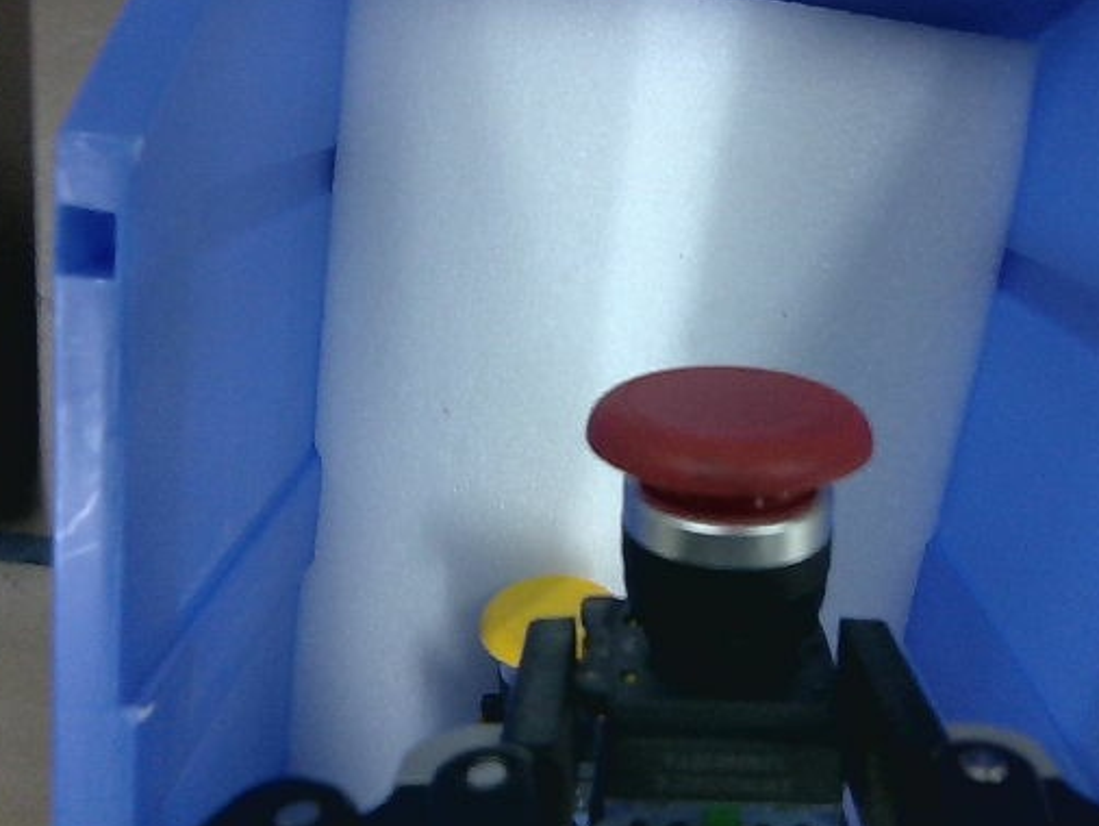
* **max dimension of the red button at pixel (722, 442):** 4 centimeters.
